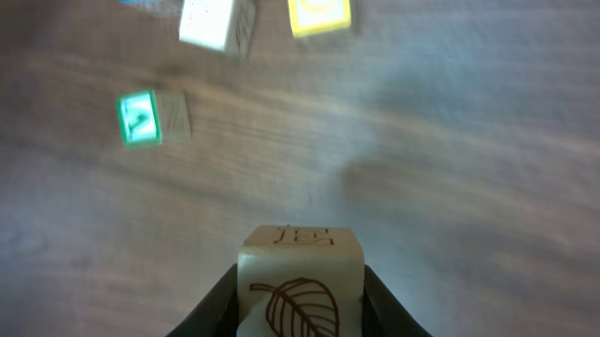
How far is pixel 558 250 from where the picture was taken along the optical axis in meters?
0.163

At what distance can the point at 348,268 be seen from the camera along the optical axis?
2.82 inches

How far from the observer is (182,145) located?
0.218 meters

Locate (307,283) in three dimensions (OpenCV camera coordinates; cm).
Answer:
(0.2, 2.6, 7.1)

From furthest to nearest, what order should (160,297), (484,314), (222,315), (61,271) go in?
(61,271)
(160,297)
(484,314)
(222,315)

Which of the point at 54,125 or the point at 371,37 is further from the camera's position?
the point at 54,125

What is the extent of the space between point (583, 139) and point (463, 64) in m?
0.068

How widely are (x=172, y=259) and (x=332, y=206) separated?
0.438 ft

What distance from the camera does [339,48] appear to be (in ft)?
0.583

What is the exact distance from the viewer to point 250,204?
21.0cm

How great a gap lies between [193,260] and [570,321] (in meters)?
0.234

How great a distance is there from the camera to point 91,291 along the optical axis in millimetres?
269

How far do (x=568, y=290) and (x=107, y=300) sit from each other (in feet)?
1.078

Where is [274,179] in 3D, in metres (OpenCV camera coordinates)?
(-0.017, 0.007, 0.202)

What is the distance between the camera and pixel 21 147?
0.868ft

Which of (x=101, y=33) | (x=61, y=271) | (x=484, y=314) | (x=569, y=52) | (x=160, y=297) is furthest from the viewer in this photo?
(x=61, y=271)

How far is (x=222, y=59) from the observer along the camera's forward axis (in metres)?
0.199

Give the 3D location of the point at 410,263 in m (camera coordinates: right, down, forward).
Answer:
(0.066, 0.057, 0.186)

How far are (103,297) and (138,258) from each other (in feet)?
0.196

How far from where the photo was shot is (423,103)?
0.558ft

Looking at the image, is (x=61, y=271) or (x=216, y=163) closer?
(x=216, y=163)

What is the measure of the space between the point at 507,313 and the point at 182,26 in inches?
9.59

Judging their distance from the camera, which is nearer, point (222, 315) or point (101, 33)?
point (222, 315)
